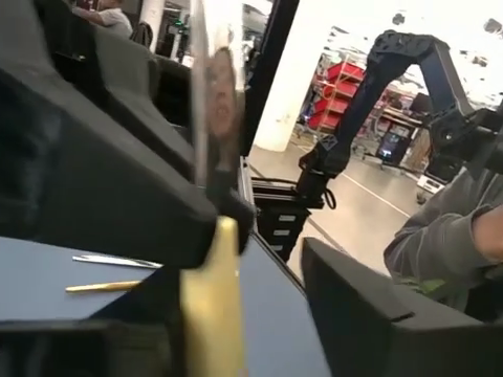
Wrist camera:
Q1. Side of the yellow handle seen at x=211, y=304 with respect to the end effector: left or right? Tell me briefly.
A1. Left.

